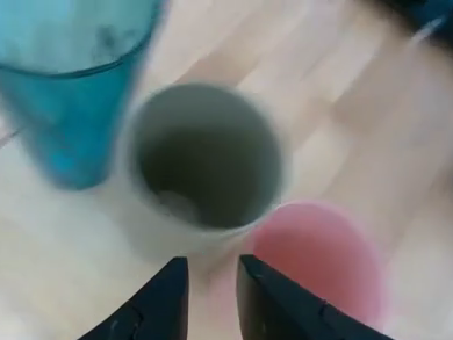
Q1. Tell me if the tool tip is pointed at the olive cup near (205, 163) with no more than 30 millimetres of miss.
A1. yes

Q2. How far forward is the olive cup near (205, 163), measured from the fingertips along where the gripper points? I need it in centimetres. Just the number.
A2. 13.6

